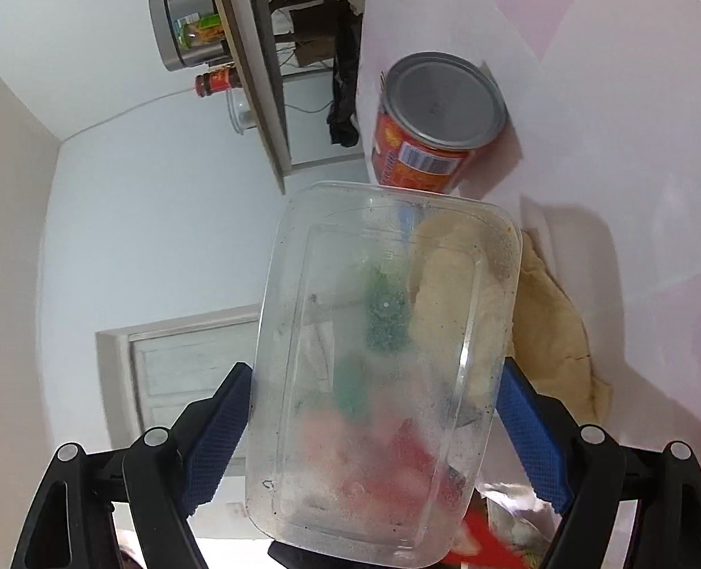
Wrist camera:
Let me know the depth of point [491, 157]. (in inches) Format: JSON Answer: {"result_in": 6.5}
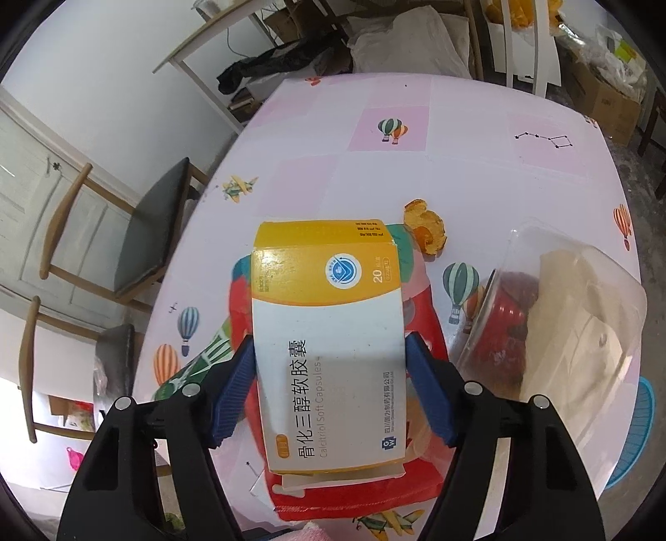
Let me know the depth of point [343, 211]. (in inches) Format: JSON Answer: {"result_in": 9.7}
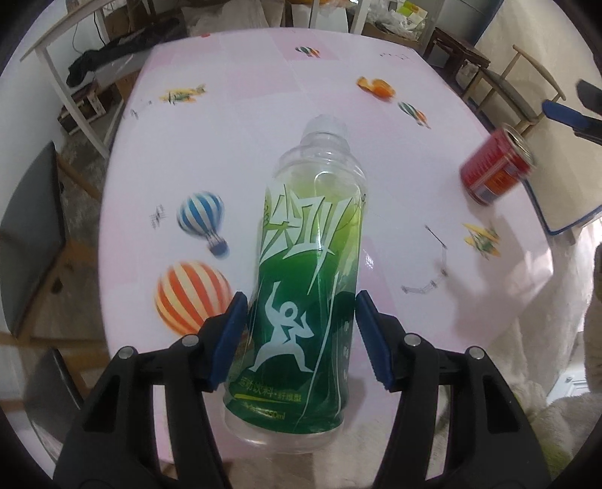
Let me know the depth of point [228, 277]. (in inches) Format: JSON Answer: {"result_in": 6.5}
